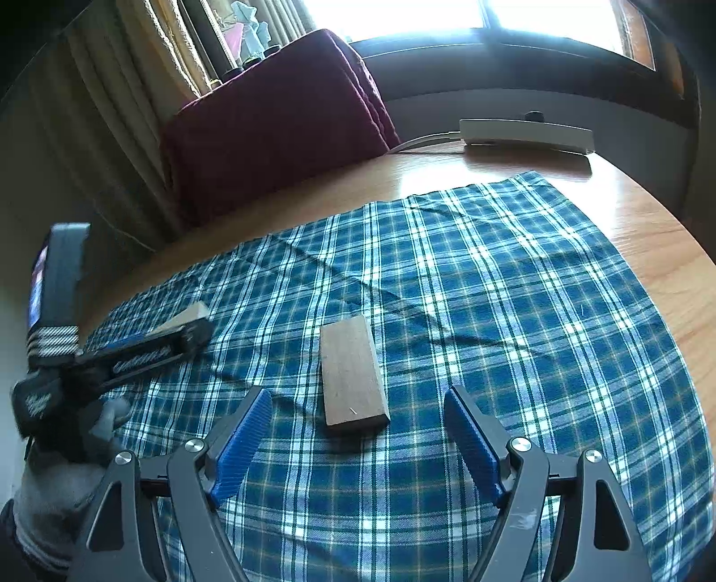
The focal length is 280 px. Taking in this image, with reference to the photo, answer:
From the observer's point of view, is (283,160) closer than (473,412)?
No

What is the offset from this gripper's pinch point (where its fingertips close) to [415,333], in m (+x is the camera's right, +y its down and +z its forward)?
(0.031, -0.023, 0.027)

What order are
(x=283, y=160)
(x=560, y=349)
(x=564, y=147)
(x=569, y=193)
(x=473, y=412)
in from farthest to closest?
1. (x=283, y=160)
2. (x=564, y=147)
3. (x=569, y=193)
4. (x=560, y=349)
5. (x=473, y=412)

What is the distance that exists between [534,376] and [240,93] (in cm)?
54.4

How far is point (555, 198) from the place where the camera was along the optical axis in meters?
0.19

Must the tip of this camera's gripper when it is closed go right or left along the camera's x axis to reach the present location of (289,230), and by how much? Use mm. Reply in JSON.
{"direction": "left", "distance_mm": 77}

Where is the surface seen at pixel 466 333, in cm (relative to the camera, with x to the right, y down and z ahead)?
(6.0, 1.3, 14.5)

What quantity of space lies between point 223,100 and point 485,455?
0.58 metres

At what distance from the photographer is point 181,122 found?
38.4cm

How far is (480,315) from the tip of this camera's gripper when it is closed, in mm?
79

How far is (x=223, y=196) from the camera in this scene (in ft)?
1.58

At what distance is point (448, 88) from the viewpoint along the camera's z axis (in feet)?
1.41

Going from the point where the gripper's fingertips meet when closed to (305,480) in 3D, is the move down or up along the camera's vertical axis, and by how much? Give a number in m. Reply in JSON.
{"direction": "down", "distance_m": 0.050}

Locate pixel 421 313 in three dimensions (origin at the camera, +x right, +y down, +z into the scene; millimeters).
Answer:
(38, 2, 163)

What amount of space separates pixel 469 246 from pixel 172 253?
48.2 centimetres

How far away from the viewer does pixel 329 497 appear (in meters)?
0.11

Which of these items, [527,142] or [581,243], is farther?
[527,142]

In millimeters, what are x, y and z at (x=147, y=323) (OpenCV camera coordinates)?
(-280, 16, 283)

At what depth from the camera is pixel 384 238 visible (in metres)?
0.22

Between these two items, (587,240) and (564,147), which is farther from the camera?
(564,147)

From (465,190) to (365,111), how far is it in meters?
0.23

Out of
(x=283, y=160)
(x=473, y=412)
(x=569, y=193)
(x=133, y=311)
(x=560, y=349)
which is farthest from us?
(x=283, y=160)

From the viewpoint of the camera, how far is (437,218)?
21.4 centimetres

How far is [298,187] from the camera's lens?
1.262ft

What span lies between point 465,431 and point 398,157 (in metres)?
0.36

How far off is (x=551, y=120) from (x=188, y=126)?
80.6cm

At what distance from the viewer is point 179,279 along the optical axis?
318 millimetres
